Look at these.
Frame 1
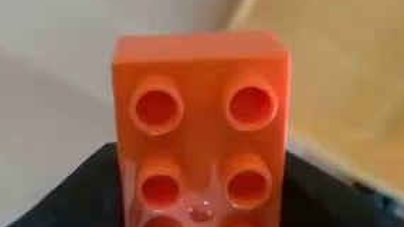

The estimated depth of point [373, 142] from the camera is 295 mm.
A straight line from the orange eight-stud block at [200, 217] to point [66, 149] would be 197 mm long.
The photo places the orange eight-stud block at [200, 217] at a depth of 91 mm.
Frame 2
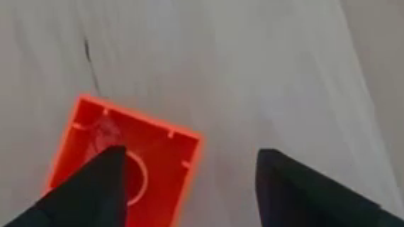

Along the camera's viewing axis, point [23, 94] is 125 mm out.
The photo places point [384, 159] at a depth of 134 mm.
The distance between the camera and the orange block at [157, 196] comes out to 120 mm.
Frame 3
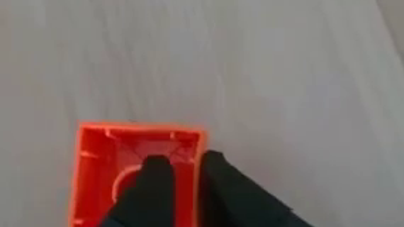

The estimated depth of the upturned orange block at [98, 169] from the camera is 107 mm.
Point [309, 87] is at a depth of 124 mm.
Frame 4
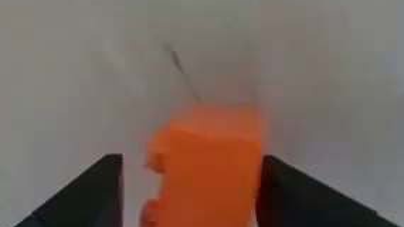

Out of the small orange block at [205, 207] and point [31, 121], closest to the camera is the small orange block at [205, 207].
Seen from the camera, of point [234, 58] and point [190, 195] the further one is point [234, 58].
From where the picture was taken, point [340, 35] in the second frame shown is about 136 mm away.
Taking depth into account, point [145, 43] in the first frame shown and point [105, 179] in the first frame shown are 28 mm apart.
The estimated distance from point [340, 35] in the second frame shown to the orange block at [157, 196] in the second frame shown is 69 mm.
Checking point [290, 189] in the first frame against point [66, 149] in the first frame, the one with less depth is point [290, 189] in the first frame.
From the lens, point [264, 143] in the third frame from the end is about 131 mm away.
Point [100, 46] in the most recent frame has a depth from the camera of 126 mm.
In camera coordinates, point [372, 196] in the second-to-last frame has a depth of 119 mm.
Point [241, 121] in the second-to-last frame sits 124 mm from the camera.
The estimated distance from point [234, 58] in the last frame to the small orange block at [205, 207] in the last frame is 41 mm.
